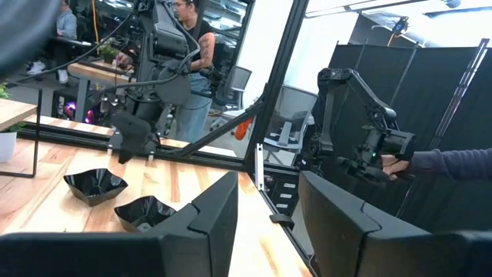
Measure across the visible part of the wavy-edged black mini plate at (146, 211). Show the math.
Physical span ~ 8.2 cm
Edges: (122, 223), (166, 205)
Span in pixels = sqrt((166 - 122)**2 + (223 - 205)**2) = 48 px
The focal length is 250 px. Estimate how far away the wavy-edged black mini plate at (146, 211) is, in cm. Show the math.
Distance = focal length * physical span / span in pixels = 250 * 8.2 / 48 = 42.7 cm
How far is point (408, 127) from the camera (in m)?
1.840
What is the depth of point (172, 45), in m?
0.455
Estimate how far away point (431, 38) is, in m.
3.158
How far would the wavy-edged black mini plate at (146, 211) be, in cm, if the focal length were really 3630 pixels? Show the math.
Distance = focal length * physical span / span in pixels = 3630 * 8.2 / 48 = 620.1 cm
